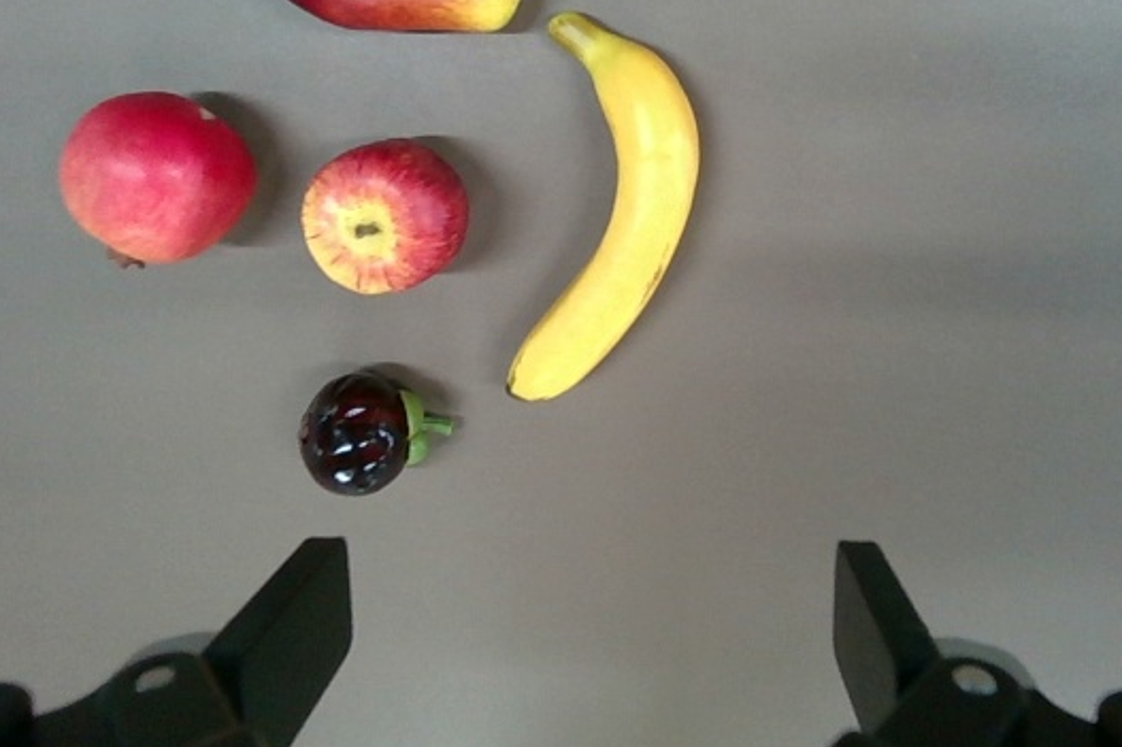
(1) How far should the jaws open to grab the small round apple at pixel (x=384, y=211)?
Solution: About 0.073 m.
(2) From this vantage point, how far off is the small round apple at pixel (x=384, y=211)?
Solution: About 0.360 m.
